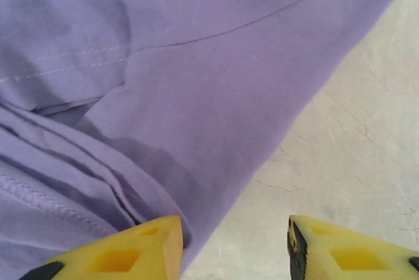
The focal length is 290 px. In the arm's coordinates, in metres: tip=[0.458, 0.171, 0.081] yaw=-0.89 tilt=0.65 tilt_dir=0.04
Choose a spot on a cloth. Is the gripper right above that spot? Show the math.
Cloth: pixel (182, 55)
Spot straight below the gripper: (189, 197)
Offset right in the image ≈ -0.003 m
Offset up in the image ≈ 0.072 m
Image right, in the arm's axes = (cos(yaw), sin(yaw)) = (cos(-0.89), sin(-0.89)) = (0.629, -0.777)
Image up, in the arm's axes = (-sin(yaw), cos(yaw)) = (0.777, 0.629)
Move = offset right * image right + offset up * image up = -0.003 * (0.629, -0.777) + 0.072 * (0.777, 0.629) = (0.054, 0.048) m
Target = tip + move = (0.458, 0.171) + (0.054, 0.048) = (0.512, 0.219) m
Length of the move = sqrt(0.054^2 + 0.048^2) = 0.072 m
Lined up (within 0.02 m)? 0.072 >= 0.02, so no
